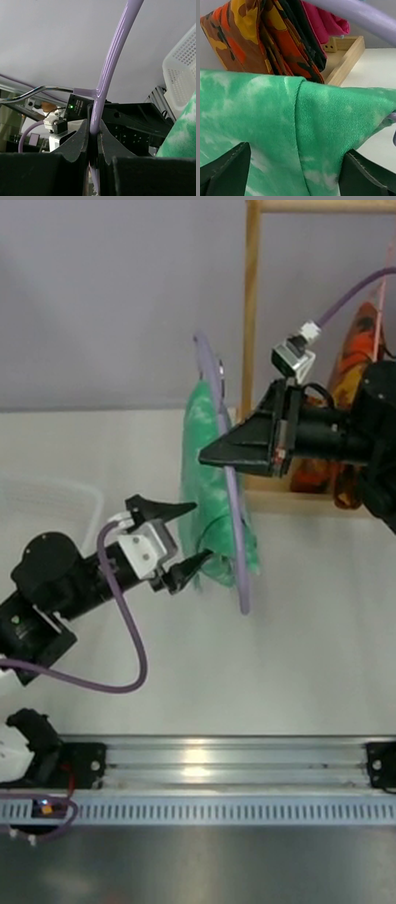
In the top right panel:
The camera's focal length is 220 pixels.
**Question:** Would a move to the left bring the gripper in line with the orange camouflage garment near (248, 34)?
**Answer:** yes

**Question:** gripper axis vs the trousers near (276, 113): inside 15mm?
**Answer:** no

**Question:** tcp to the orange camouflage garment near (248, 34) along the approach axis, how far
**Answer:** 266mm

